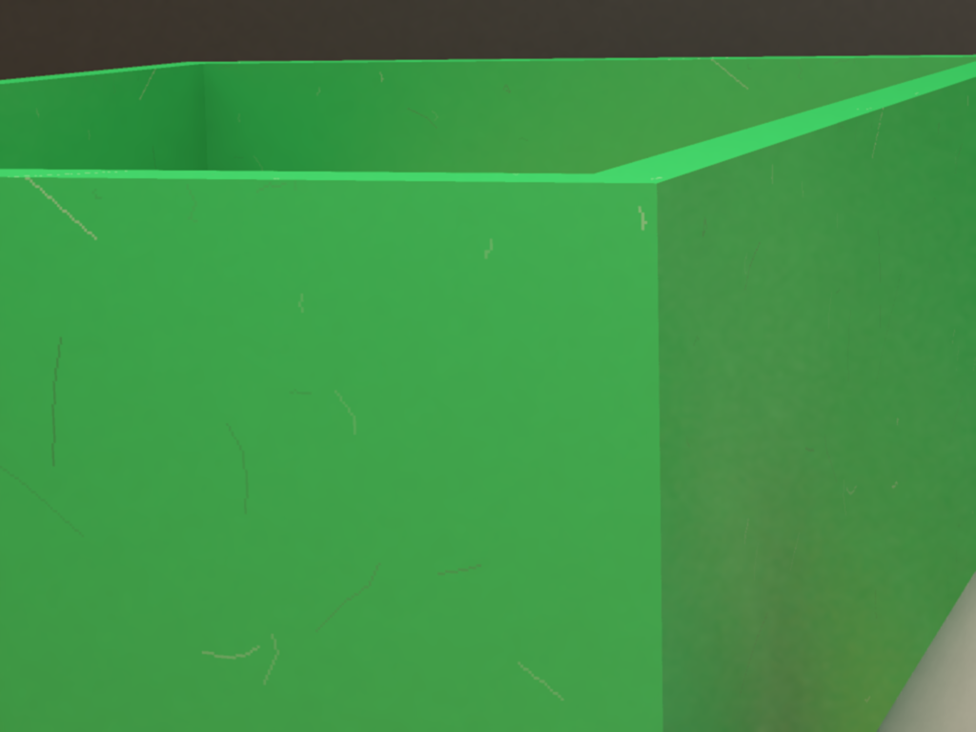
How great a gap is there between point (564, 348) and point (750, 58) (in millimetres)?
376

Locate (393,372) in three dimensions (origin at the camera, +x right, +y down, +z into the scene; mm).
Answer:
(-12, 1, 311)

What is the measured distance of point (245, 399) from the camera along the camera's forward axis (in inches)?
12.57

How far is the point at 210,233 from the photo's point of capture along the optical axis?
0.32 m

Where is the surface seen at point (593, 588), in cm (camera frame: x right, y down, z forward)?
(1.4, 2.9, 30.6)

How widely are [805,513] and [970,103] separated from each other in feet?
0.58

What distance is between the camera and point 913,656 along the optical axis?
0.48 m

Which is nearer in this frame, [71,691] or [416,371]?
[416,371]

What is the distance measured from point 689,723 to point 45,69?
0.78 metres

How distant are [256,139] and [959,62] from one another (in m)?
0.21

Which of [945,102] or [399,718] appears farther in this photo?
[945,102]

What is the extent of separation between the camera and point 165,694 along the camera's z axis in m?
0.33

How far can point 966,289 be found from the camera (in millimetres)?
535

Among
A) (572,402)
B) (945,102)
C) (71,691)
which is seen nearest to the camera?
(572,402)

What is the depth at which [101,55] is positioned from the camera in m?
1.04

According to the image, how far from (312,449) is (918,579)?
206mm

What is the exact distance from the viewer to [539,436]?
1.002 ft

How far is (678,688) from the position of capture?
313 mm

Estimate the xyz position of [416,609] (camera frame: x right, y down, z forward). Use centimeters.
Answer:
(-0.9, 3.2, 31.6)

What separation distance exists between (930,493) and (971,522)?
0.199ft

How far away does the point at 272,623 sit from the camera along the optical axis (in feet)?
1.06

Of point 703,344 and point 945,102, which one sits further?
point 945,102

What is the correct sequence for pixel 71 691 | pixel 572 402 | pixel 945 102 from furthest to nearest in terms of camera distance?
1. pixel 945 102
2. pixel 71 691
3. pixel 572 402
